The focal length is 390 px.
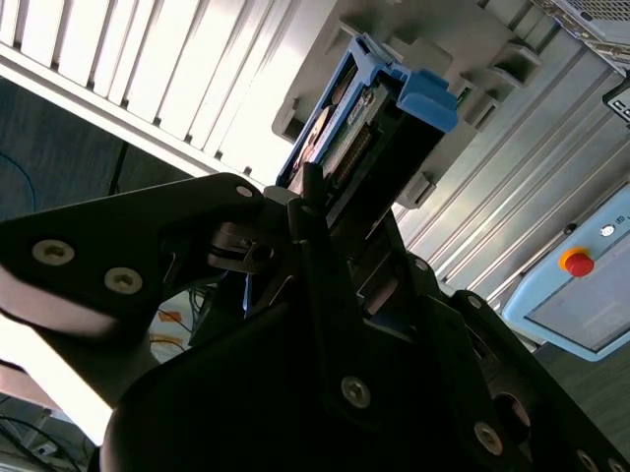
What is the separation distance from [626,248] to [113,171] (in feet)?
4.702

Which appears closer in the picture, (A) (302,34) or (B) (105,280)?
(B) (105,280)

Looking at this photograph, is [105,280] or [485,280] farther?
[485,280]

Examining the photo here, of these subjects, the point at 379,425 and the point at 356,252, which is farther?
the point at 356,252

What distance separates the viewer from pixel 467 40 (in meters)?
0.391

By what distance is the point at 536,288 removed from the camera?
51.2cm

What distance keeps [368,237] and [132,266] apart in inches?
3.56

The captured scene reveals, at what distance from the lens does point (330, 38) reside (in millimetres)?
390

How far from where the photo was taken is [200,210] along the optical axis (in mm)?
100

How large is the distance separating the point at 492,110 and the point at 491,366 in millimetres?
371

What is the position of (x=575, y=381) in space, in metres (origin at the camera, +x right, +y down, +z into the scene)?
(1.356, 0.767, 2.002)

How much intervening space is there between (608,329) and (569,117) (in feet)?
1.122

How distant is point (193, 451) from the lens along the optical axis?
55mm

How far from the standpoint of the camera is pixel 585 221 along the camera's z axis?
46.6 centimetres

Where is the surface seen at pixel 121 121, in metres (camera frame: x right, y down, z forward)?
(-0.229, -0.133, 0.459)

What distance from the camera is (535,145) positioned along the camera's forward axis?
45.5cm

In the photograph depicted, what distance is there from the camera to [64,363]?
68 mm

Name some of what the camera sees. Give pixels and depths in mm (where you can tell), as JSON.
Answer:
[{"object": "red button", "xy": [577, 262], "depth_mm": 471}, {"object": "disk", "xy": [366, 123]}]
